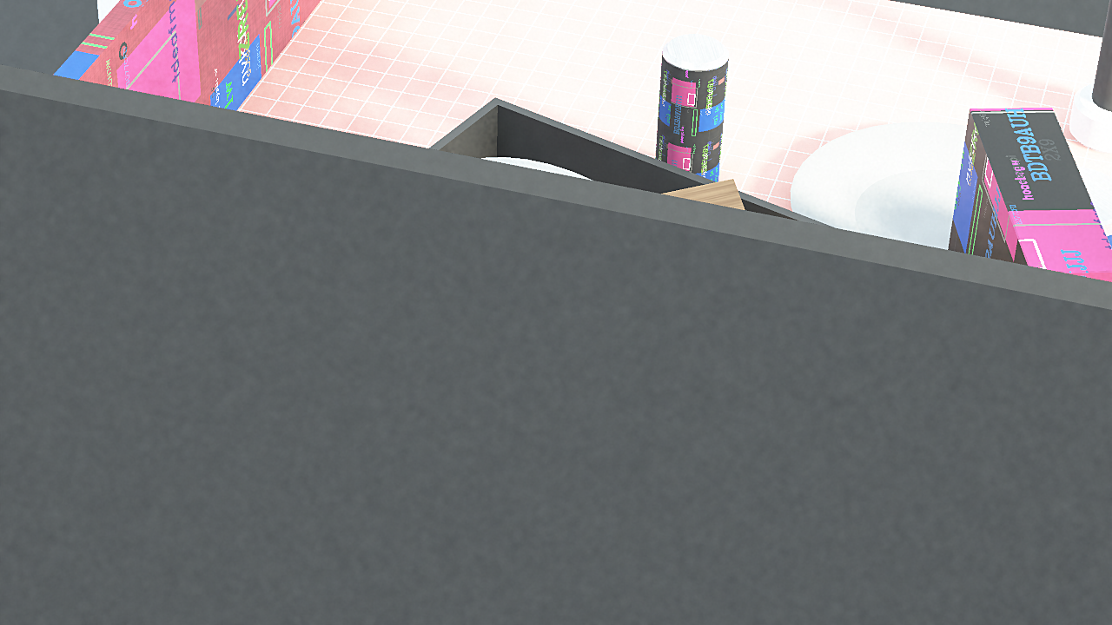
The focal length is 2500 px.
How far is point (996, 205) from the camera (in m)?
1.573
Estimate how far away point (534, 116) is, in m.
2.004
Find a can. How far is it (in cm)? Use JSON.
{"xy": [692, 104], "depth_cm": 198.2}
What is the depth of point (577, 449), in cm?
119.2
